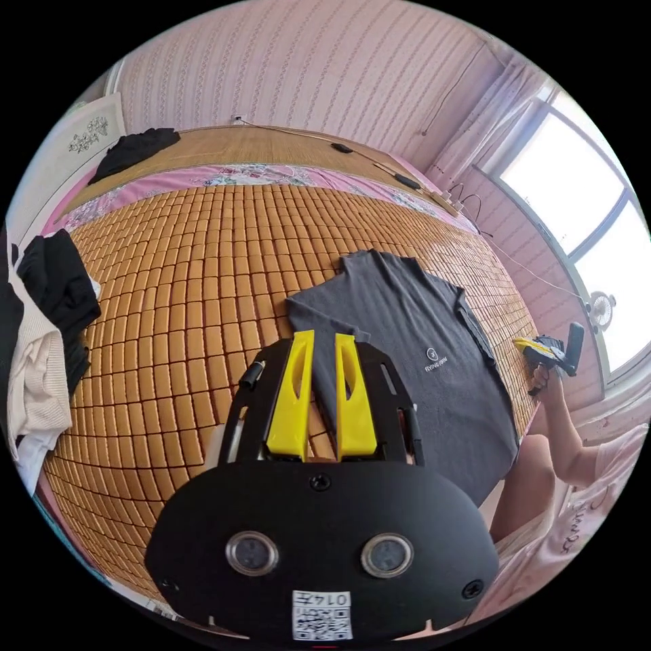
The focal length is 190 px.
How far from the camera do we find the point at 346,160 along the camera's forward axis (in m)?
0.804

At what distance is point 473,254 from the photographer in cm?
76.2

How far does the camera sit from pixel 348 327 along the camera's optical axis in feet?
1.056

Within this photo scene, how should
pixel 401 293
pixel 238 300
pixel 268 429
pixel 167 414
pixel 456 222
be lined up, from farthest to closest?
pixel 456 222, pixel 401 293, pixel 238 300, pixel 167 414, pixel 268 429

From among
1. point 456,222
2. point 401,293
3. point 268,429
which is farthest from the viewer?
point 456,222

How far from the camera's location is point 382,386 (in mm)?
84

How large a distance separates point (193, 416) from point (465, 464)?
495mm

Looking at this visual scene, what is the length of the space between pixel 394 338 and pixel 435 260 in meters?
0.403

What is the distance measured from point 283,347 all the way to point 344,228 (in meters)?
0.460

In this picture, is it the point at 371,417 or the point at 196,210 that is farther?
the point at 196,210

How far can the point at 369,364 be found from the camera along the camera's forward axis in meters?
0.096

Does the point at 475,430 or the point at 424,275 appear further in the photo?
the point at 424,275

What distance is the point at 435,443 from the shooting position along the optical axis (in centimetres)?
27.9

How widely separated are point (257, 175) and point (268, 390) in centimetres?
71.0

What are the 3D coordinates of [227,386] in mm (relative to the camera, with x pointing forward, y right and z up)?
(232, -135, -74)

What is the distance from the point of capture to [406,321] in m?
0.384

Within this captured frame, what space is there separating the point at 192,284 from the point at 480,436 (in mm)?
657

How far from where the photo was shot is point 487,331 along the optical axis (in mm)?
500

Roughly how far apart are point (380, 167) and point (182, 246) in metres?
1.235

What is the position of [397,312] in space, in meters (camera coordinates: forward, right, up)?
(0.385, 0.146, 0.040)

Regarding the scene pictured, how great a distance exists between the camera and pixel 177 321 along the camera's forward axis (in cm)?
23.8

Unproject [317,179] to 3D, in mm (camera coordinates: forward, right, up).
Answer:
(569, -39, 558)

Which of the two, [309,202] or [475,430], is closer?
[475,430]
